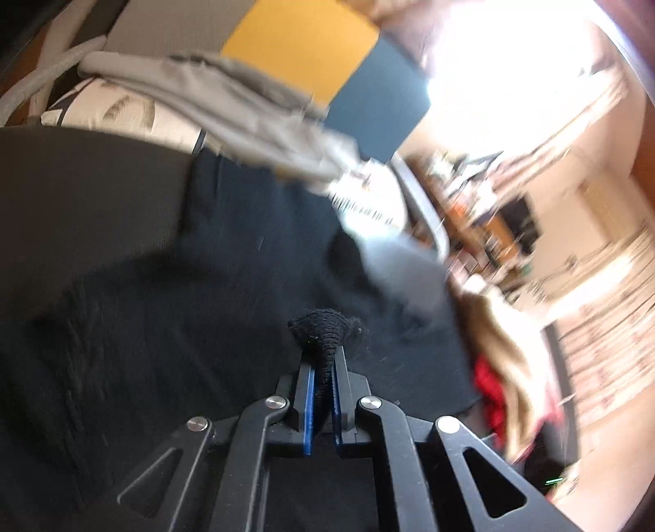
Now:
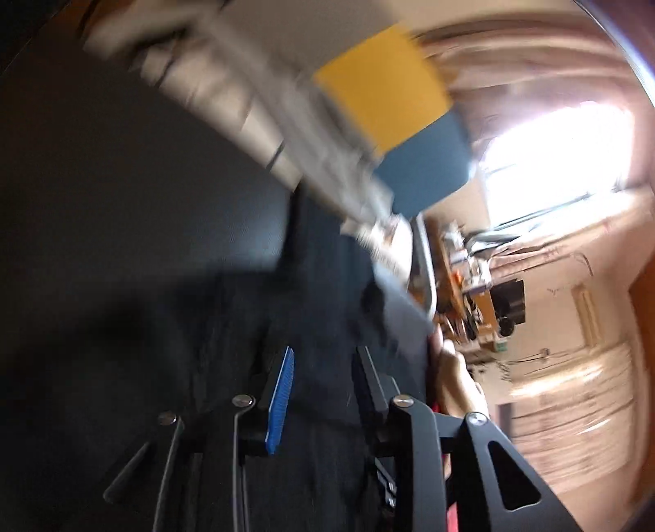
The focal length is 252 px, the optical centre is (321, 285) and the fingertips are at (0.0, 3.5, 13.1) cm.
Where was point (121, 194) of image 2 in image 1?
out of view
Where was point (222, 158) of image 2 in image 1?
[94, 150]
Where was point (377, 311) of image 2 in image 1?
[355, 270]
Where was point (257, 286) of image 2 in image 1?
[130, 282]
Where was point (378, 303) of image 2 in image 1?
[350, 258]
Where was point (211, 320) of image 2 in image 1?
[68, 354]
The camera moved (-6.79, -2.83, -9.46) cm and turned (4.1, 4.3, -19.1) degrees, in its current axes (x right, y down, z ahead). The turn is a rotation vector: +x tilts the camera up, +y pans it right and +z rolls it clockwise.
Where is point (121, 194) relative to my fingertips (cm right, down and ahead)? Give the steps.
Match in image 1: out of view, so can't triangulate
Depth by eye: about 13.1 cm
Right of the camera: about -14.5 cm
Down from the camera: about -6.5 cm
Offset = (right, down, depth) - fingertips = (-14.5, -6.5, 13.1) - (0.0, 3.5, 13.1) = (-14.5, -10.0, 0.0) cm
Would closing now pinch that exact spot? no
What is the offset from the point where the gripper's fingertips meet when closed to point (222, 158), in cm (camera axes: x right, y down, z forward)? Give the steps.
Match in image 1: (94, 150)
Lens distortion: too large to triangulate
Depth by eye: about 22.3 cm
Right of the camera: about -10.2 cm
Down from the camera: about -13.1 cm
Offset = (right, down, depth) - fingertips = (-10.2, -13.1, 22.3) - (0.0, 3.5, 13.1) = (-10.2, -16.6, 9.2) cm
Would closing now pinch that exact spot? no
